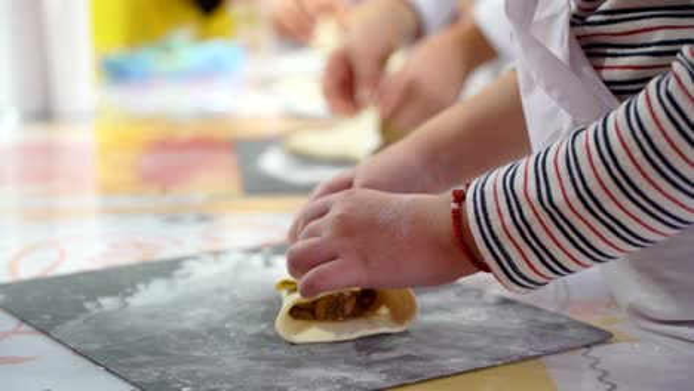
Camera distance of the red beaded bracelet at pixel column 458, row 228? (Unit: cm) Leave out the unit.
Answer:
101.2
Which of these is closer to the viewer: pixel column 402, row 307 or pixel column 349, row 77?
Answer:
pixel column 402, row 307
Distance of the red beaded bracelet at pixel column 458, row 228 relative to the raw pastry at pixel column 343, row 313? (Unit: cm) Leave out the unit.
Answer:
10.3
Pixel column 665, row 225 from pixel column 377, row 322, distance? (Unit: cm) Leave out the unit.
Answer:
19.7
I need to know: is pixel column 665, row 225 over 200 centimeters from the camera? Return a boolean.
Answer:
False
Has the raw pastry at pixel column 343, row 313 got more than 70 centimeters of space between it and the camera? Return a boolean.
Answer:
True
